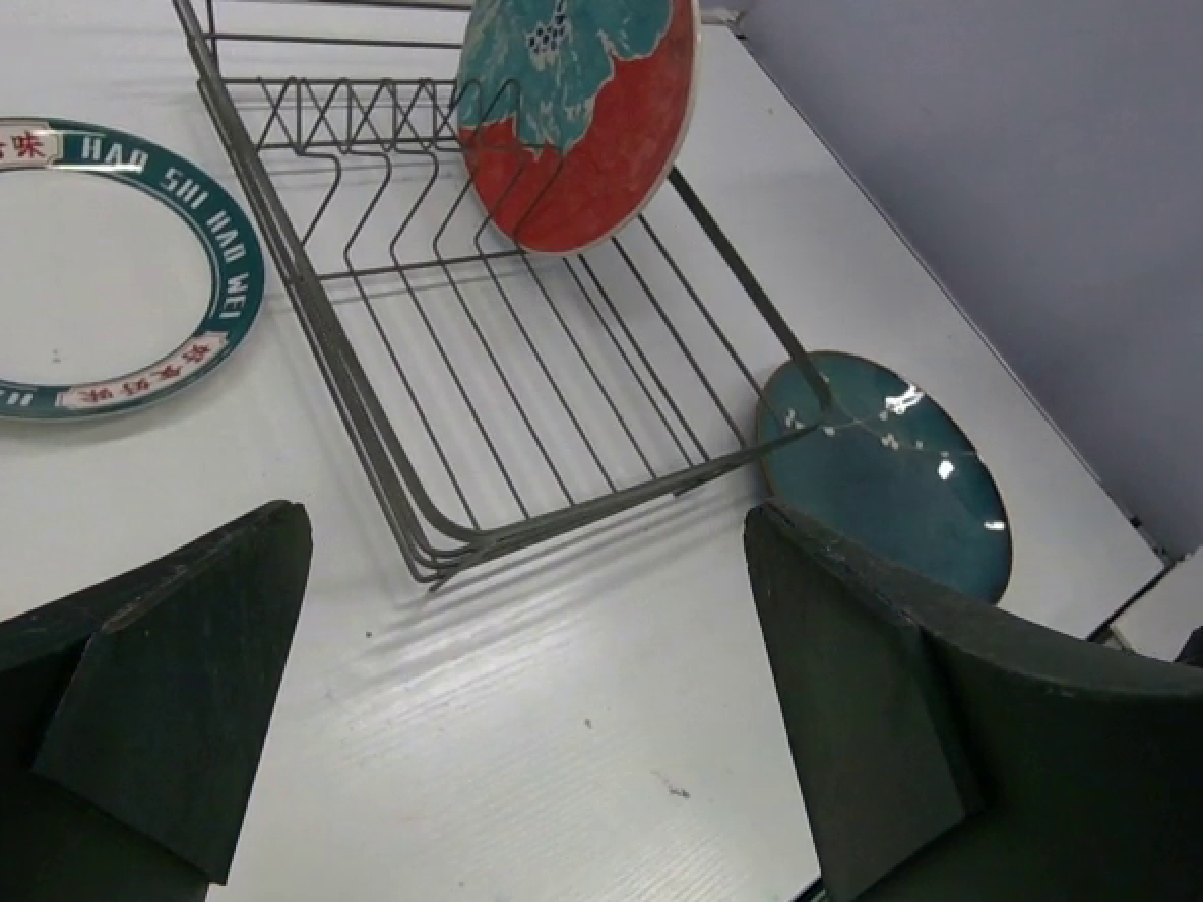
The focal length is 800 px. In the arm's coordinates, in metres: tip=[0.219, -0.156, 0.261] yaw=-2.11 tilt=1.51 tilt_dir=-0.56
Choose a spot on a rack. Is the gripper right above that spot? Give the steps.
Rack: pixel (523, 395)
Where the gripper would land: (331, 779)
Error right in the picture: about 0.081 m
Error up in the picture: about 0.228 m
Picture right, in the arm's axes = (cos(yaw), sin(yaw)) = (cos(-2.11), sin(-2.11)) = (-0.513, -0.858)
Picture up, in the arm's axes = (-sin(yaw), cos(yaw)) = (0.858, -0.513)
Move = error right * picture right + error up * picture up = 0.081 * (-0.513, -0.858) + 0.228 * (0.858, -0.513) = (0.154, -0.186) m
Goal = tip + move = (0.219, -0.156) + (0.154, -0.186) = (0.373, -0.342) m
Length of the move = sqrt(0.154^2 + (-0.186)^2) = 0.241 m
Lined up (within 0.02 m)? 0.241 >= 0.02, so no
